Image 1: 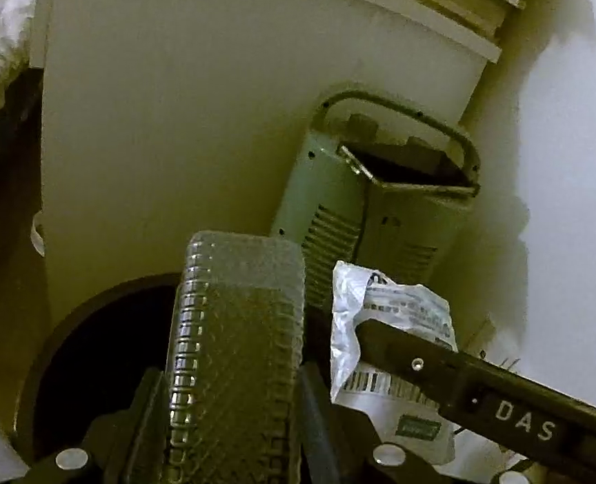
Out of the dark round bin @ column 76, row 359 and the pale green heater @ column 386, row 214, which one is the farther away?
the pale green heater

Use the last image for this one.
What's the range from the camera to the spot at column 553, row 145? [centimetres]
46.3 cm

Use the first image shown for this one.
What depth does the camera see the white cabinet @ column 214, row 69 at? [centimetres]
45.3 cm

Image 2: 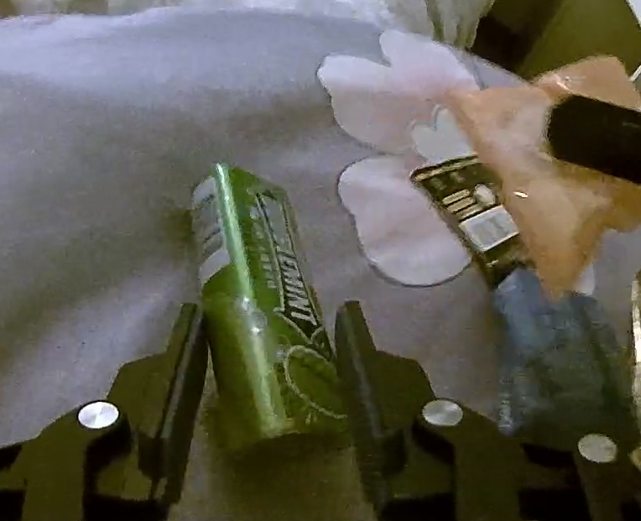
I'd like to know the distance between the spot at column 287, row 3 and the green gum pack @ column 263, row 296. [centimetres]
34.0 cm

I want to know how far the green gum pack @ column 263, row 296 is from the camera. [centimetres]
11.8 cm

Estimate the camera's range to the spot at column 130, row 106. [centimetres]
15.6 cm

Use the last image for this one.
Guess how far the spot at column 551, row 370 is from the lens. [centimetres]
15.2 cm

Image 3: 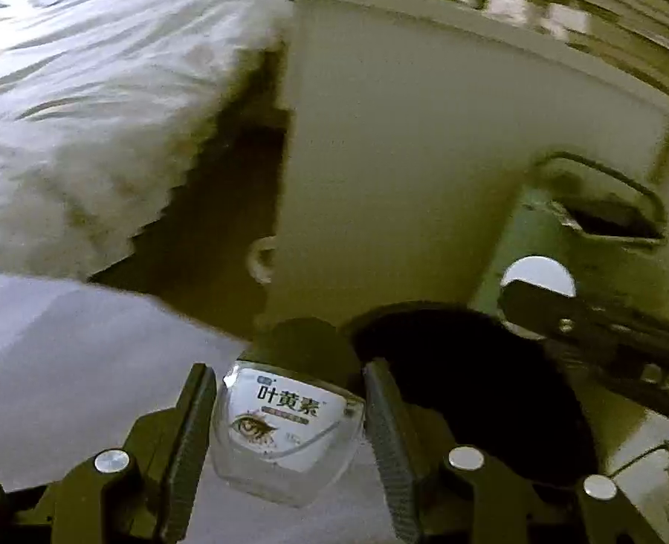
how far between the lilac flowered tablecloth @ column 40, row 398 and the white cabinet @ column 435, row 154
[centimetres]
53.8 cm

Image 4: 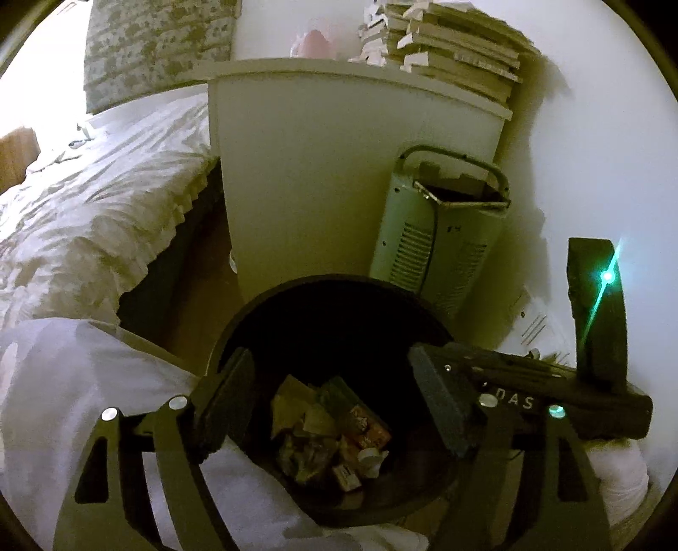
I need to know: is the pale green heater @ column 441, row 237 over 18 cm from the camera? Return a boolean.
true

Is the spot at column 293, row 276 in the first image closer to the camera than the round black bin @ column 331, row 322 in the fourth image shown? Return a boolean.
true

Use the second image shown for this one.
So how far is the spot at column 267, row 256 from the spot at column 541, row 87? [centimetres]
9.6 cm

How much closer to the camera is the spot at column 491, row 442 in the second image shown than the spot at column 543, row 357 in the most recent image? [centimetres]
27.8 cm

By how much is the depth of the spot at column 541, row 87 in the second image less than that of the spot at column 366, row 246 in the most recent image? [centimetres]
43.9 cm

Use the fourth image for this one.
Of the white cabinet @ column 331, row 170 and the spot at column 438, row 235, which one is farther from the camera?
the white cabinet @ column 331, row 170

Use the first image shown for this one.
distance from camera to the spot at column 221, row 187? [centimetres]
55.7 cm

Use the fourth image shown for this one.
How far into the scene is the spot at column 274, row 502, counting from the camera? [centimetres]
10.2 cm

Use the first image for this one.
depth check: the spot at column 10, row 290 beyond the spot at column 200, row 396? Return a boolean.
true

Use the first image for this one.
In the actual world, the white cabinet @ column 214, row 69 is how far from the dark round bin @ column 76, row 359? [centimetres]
34.7 cm

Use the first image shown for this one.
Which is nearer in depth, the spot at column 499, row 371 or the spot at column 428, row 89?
the spot at column 499, row 371

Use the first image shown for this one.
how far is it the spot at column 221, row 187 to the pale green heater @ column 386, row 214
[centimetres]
23.7 cm

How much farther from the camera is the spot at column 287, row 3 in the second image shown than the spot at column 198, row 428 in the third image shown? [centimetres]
28.7 cm

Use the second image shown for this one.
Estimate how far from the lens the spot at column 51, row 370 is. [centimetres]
11.2 cm

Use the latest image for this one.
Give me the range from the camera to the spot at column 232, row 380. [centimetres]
8.9 cm

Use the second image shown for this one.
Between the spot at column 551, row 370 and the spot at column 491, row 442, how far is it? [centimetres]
9.1 cm

